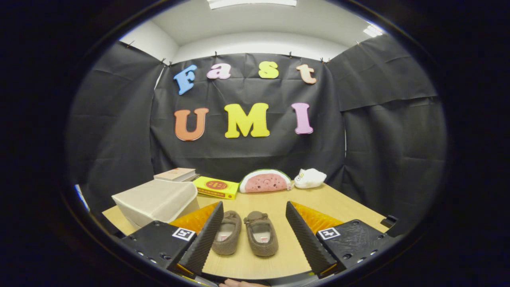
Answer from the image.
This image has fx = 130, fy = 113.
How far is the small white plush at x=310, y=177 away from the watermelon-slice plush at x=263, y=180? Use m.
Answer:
Around 0.272 metres, point to point.
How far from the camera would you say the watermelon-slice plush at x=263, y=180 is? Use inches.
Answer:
Around 26.8 inches.
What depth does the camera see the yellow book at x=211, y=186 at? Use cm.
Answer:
It's 63.0 centimetres away.
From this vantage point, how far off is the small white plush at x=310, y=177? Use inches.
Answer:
26.2 inches or so.
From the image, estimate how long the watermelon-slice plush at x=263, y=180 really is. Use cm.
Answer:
close to 28.3 centimetres
